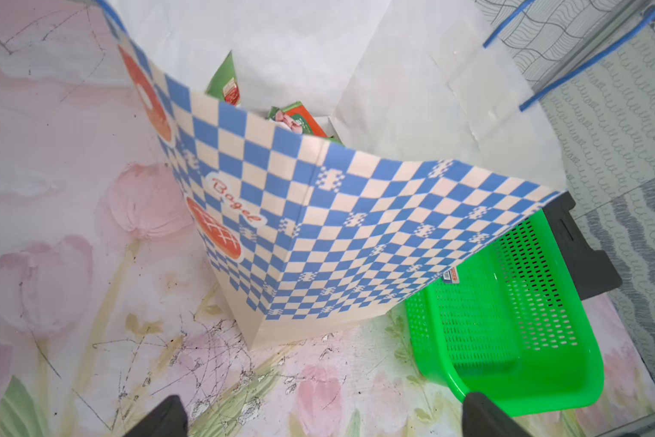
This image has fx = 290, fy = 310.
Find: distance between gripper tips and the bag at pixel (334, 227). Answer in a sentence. From the fingertips, the distance to the bag at pixel (334, 227) comes to 90 mm.
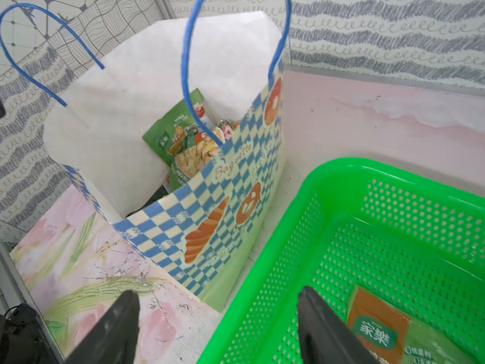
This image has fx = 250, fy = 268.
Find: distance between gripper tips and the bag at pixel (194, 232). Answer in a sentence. From the fingertips, the distance to the bag at pixel (194, 232) comes to 124 mm.
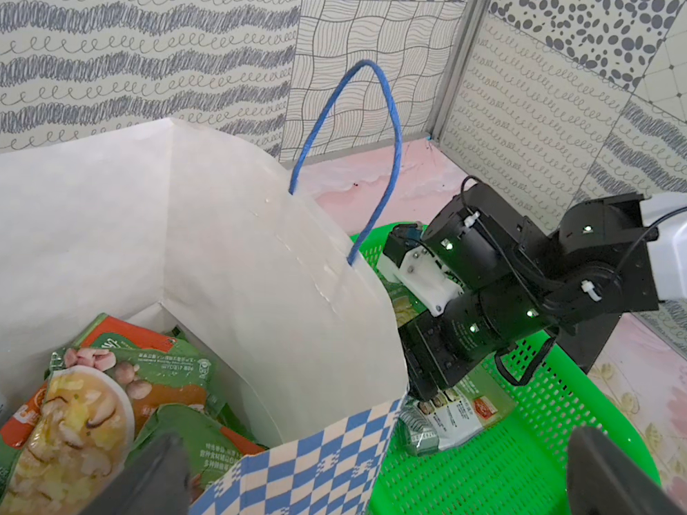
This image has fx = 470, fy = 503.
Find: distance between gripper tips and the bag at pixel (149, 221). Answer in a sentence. From the fingertips, the distance to the bag at pixel (149, 221) comes to 348 mm.
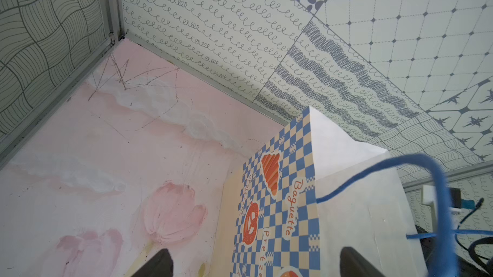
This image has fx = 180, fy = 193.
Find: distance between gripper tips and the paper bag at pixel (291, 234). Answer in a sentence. From the fingertips, the distance to the paper bag at pixel (291, 234) comes to 89 mm.
